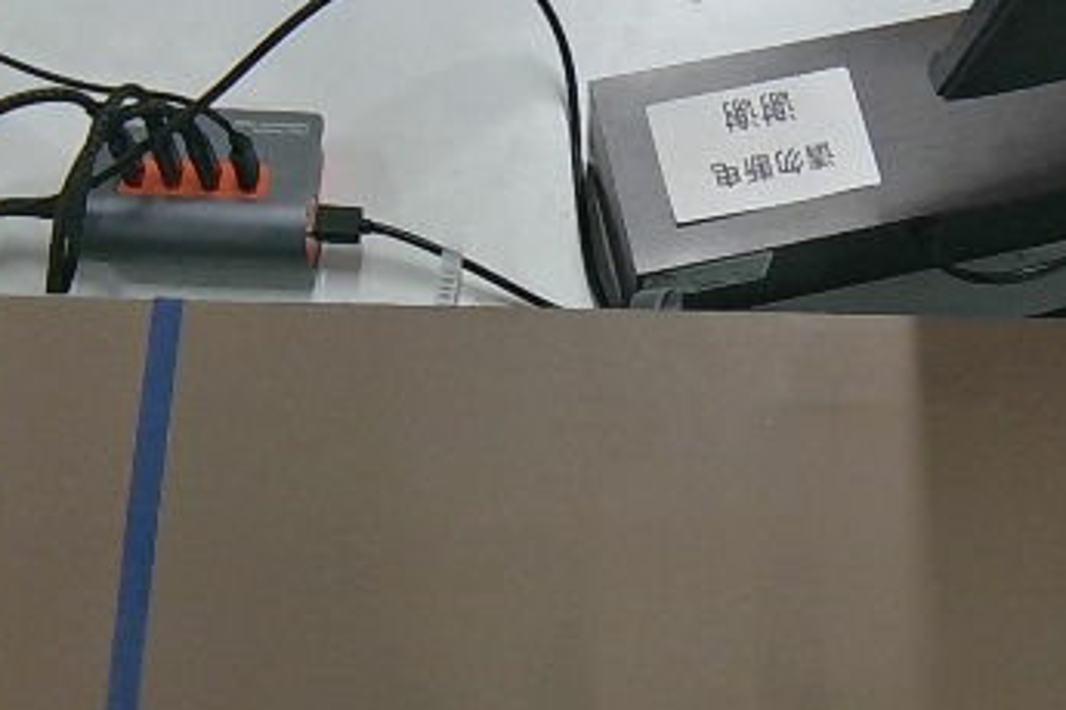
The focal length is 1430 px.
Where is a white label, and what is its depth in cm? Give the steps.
Pixel: (764, 146)
Opposite edges: (664, 165), (864, 125)
Apparent size = sqrt((864 - 664)^2 + (165 - 125)^2) = 204 px
Physical size: about 7.8 cm
Depth = focal length * physical size / apparent size = 1430 * 7.8 / 204 = 54.7 cm
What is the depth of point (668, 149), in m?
0.534
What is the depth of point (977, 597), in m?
0.464
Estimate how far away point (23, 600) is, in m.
0.450
